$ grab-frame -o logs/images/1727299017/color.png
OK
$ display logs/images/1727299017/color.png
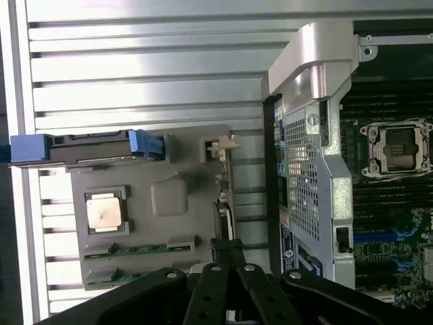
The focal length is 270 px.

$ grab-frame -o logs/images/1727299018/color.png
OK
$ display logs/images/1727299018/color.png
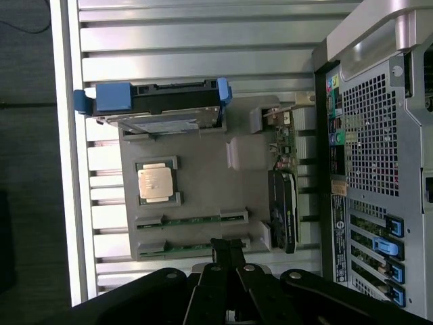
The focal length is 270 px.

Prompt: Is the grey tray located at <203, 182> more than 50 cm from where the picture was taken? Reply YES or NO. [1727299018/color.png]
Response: NO

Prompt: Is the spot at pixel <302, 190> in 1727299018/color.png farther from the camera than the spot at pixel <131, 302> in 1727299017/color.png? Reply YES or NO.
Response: YES

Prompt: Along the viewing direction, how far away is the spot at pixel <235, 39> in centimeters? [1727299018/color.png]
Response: 36.3

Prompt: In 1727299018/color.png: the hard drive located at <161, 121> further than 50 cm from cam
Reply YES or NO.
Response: NO

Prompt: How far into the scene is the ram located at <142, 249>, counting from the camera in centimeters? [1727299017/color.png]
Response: 35.0

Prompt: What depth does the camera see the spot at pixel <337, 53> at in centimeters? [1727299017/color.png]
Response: 20.2

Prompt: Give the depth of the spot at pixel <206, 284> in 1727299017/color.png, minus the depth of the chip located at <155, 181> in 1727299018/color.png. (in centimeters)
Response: -24.8

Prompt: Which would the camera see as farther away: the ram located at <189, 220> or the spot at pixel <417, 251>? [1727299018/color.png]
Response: ram located at <189, 220>

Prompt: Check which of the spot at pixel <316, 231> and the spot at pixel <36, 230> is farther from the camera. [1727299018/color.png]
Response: spot at pixel <36, 230>

